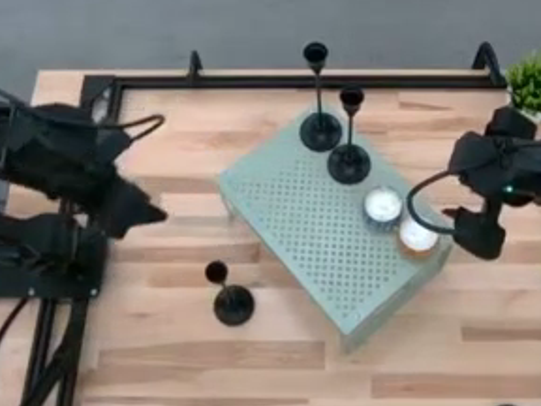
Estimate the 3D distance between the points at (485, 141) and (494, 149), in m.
0.01
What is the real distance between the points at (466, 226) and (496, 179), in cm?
11.8
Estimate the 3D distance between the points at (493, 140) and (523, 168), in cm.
4.4
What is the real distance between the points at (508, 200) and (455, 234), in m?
0.07
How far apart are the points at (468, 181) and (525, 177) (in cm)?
8.2
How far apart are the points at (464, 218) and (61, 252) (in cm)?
60.6
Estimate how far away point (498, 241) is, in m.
0.72
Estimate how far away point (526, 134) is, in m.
0.76
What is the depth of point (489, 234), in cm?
71.1
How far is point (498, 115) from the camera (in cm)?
75.6
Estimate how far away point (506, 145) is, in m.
0.60
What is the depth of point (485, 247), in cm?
70.8
